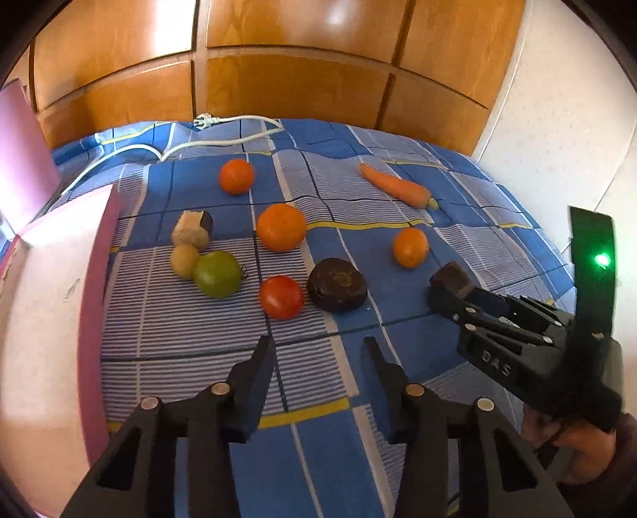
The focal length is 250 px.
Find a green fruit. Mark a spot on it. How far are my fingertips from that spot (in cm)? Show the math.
Where the fingertips would meet: at (315, 341), depth ≈ 13.1 cm
Green fruit: at (217, 270), depth ≈ 15.2 cm
Forward = object depth − fingertip depth = 15.2 − 13.1 = 2.1 cm
Right of the fingertips ≈ -6.4 cm
Down from the fingertips ≈ -3.9 cm
Distance = √(forward² + right² + down²) = √(2.1² + (-6.4)² + (-3.9)²) = 7.8 cm
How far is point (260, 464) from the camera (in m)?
0.10
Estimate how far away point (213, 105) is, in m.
0.34
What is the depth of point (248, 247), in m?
0.20
